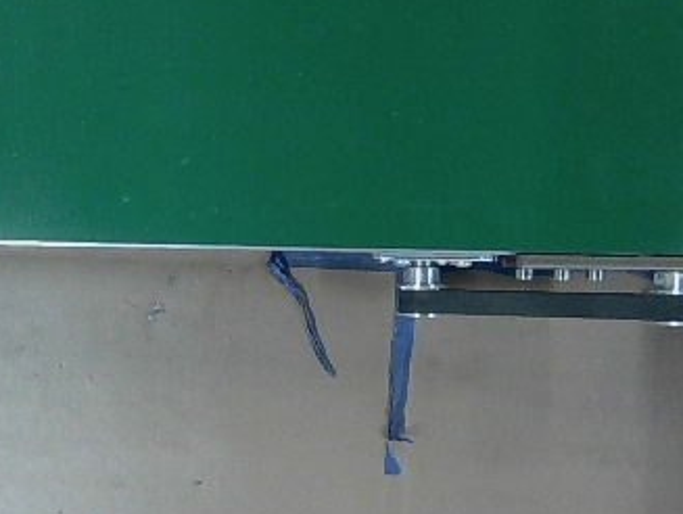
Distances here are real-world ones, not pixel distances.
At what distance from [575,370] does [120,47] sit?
0.833ft

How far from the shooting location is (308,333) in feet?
1.506

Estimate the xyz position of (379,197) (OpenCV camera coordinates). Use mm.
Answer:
(15, -23, 388)

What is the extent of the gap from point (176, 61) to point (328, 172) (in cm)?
7.5

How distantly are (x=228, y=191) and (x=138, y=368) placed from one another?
0.117 m

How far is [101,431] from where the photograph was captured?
453 mm

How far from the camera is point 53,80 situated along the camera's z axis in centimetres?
38.2

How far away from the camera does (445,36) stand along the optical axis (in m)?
0.392

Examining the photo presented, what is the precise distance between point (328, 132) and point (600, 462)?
20.9cm

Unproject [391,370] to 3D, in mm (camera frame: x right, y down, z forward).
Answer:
(24, 54, 461)

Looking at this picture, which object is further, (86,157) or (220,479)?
(220,479)

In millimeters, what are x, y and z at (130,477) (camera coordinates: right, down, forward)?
(-101, 105, 454)

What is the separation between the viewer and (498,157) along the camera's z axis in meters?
0.392

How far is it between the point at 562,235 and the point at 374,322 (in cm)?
10.7

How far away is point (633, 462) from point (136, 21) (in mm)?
301

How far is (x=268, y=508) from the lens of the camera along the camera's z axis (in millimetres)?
458

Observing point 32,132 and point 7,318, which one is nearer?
point 32,132

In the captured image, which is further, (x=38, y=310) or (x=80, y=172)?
(x=38, y=310)

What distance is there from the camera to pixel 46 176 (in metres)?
0.380

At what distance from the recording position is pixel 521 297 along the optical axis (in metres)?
0.404

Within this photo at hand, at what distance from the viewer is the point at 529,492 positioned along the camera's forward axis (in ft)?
1.526
